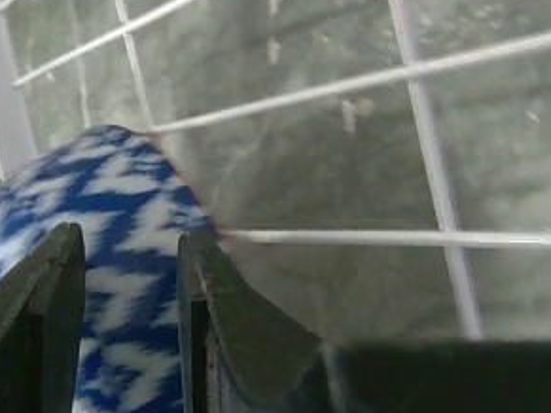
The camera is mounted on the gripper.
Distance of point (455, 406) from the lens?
~3.5 centimeters
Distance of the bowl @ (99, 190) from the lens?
~15.9 centimeters
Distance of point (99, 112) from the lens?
~30.3 centimeters
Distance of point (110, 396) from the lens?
~14.4 centimeters
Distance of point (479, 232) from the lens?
~17.4 centimeters
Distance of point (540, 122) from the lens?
~15.6 centimeters
